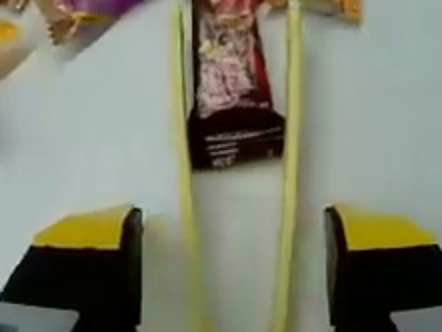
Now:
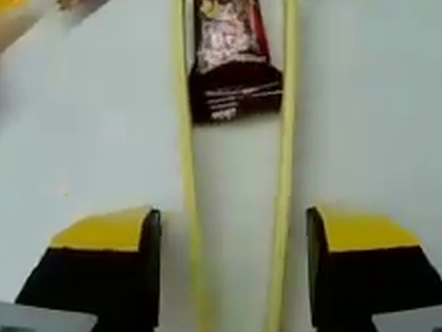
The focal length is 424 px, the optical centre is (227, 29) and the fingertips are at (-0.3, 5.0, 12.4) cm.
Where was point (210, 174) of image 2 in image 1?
[211, 221]
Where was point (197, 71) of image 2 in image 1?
[196, 114]
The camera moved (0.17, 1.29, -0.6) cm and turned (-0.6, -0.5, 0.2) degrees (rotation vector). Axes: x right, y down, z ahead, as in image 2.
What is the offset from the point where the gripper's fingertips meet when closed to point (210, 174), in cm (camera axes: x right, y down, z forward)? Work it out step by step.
Match in image 1: (211, 221)
Lens distortion: too large to triangulate
Estimated depth ~ 13.4 cm
Right of the camera ~ -0.6 cm
Down from the camera ~ 4.8 cm
Offset = (right, down, depth) - fingertips = (-0.6, 4.8, 13.4) - (-0.3, 5.0, 12.4) = (-0.3, -0.2, 1.0) cm
Between the fingers? maybe
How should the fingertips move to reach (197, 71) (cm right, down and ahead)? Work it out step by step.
Match in image 1: (196, 114)
Lens distortion: small
With the camera's turn undone = (196, 114) rotated by (0.6, 0.5, -0.2) degrees = (200, 109)
Shift in y = 109 - 71 = 38 px
Pixels from centre = 109 - 29 = 80 px
Depth = (focal length * move down - pixels from centre * move ahead) / shift = (424 * 1.29 - 80 * (-0.6)) / 38 = (546.96 - (-48)) / 38 = 594.96 / 38 = 15.7 cm
Right of the camera = (x - centre x) * depth / focal length = (197 - 227) * 15.7 / 424 = -1.1 cm
Down from the camera = (y - centre y) * depth / focal length = (71 - 29) * 15.7 / 424 = 1.6 cm
Offset = (right, down, depth) - fingertips = (-1.1, 1.6, 15.7) - (-0.3, 5.0, 12.4) = (-0.8, -3.4, 3.3) cm
Between the fingers? no
